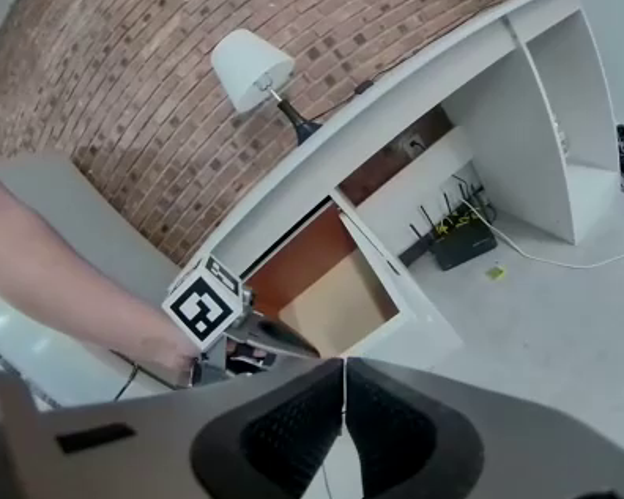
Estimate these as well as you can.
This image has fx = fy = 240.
### At what distance from the camera does the surface at (374, 147) appear? Round it. Tell me briefly.
About 15 inches from the camera.

### How far away from the viewer does the surface at (311, 225) sit? Round it. Tell me briefly.
Close to 18 inches.

### how far between the surface at (553, 110) and the surface at (538, 150)
Round it. Tell me briefly.
~14 inches

